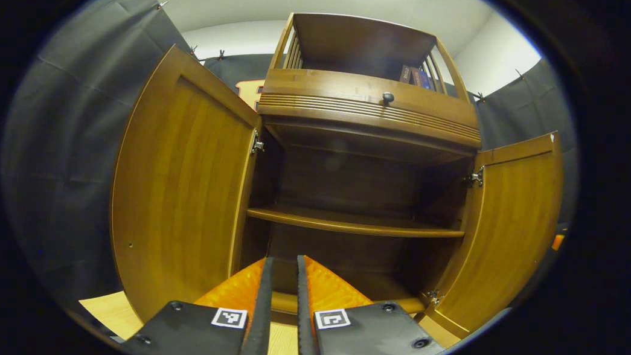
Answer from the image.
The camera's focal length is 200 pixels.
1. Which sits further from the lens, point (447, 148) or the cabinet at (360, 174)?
The cabinet at (360, 174).
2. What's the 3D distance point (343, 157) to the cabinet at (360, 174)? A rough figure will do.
0.10 m.
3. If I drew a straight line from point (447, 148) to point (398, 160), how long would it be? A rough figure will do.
0.32 m.
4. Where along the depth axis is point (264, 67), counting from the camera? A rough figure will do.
0.95 m.
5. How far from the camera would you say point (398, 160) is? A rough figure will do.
0.71 m.
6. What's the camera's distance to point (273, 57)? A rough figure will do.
0.46 m.
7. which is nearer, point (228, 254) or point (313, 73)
Point (228, 254).
